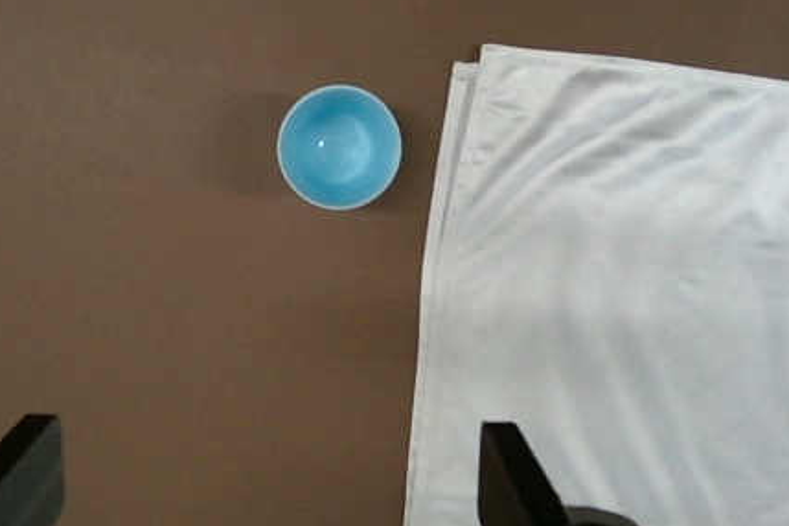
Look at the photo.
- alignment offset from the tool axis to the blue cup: 1.0 in right, 2.6 in up
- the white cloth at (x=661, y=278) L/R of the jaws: right
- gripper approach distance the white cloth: 14.2 in
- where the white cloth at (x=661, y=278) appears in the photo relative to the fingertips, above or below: above
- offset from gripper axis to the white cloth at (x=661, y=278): 10.4 in right, 1.5 in down
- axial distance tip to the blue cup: 14.2 in
